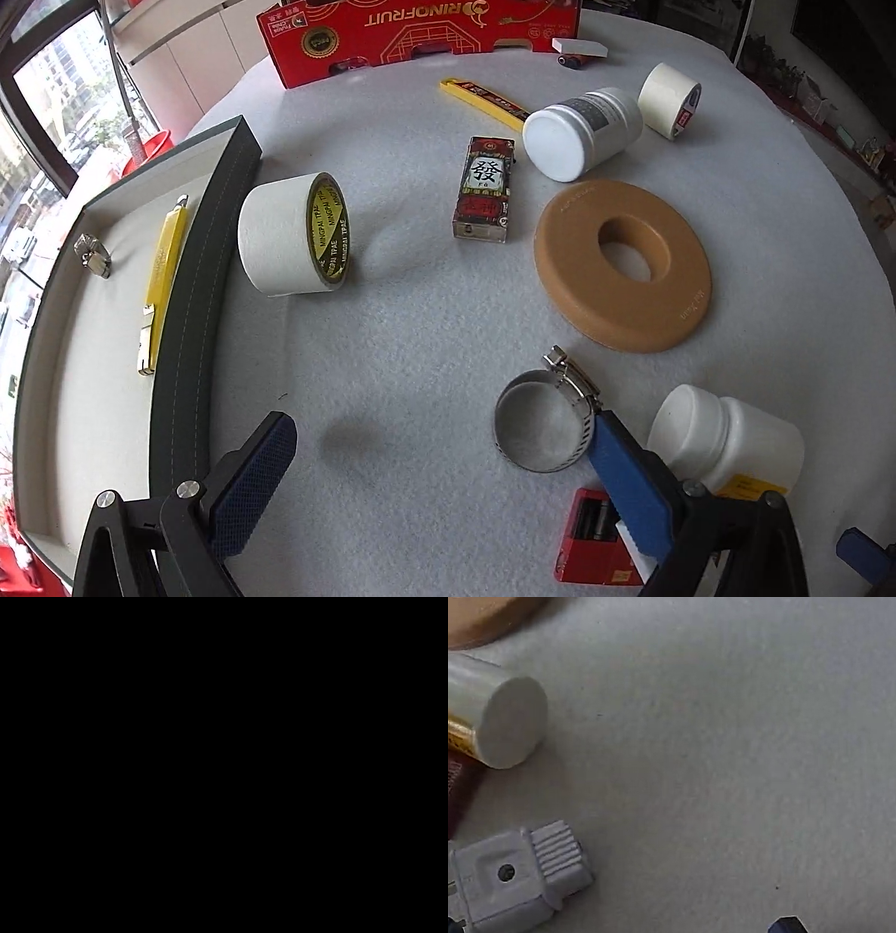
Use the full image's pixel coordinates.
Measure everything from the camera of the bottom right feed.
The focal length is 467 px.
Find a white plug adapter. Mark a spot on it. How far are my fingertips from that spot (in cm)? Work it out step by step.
Where the fingertips would meet: at (619, 926), depth ≈ 12.9 cm
White plug adapter: at (524, 881), depth ≈ 13.8 cm
Ahead = object depth - fingertip depth = 13.8 - 12.9 = 0.9 cm
Right of the fingertips ≈ -2.9 cm
Down from the fingertips ≈ -1.1 cm
Straight-line distance = sqrt(ahead^2 + right^2 + down^2) = sqrt(0.9^2 + (-2.9)^2 + (-1.1)^2) = 3.2 cm
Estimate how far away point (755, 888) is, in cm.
13.7
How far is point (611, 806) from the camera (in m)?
0.160
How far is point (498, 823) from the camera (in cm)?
16.9
